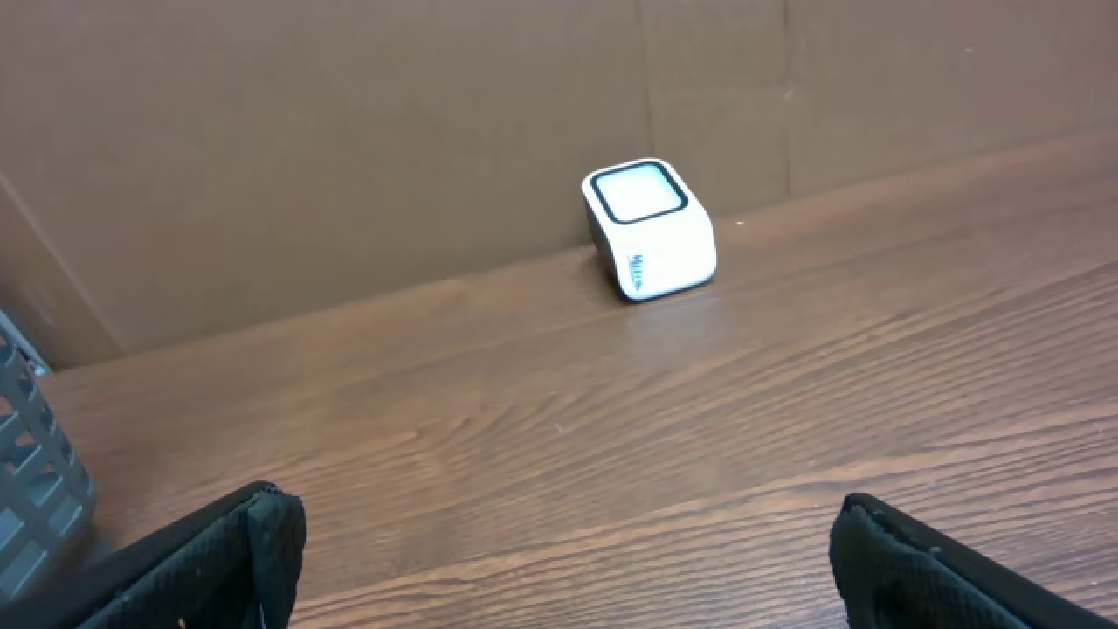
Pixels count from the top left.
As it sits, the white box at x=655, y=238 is 0.085 m tall.
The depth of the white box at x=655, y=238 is 0.477 m.
